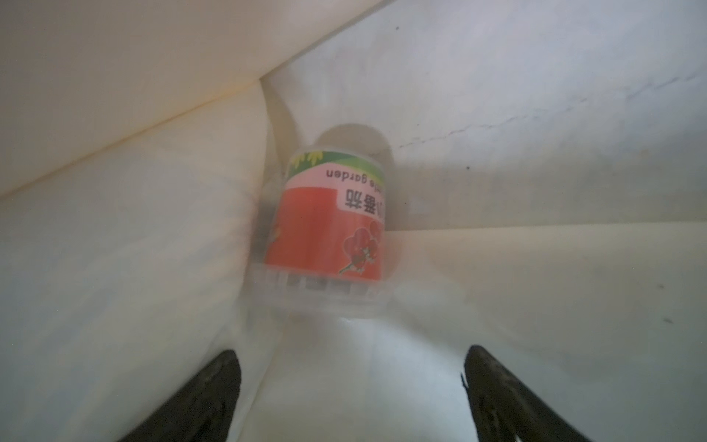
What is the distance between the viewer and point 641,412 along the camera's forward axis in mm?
89

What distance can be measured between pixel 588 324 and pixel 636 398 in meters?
0.025

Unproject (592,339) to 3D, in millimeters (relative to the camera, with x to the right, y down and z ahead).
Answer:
(96, 44, 98)

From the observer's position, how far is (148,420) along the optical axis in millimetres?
62

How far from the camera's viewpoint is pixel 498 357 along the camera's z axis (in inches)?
4.50

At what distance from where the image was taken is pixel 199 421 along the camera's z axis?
0.072 metres

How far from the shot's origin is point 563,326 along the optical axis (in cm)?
10.4

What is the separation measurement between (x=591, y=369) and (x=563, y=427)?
0.059 m

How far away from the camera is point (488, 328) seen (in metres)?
0.118

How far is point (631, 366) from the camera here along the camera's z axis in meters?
0.092

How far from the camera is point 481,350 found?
3.46 inches

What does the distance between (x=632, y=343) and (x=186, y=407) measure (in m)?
0.152

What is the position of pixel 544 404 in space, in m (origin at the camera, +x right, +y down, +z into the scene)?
(0.051, 0.046, 0.066)

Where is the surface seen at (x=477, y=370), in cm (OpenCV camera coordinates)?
(4.4, 4.9, 8.6)

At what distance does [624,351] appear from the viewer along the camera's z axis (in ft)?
0.306
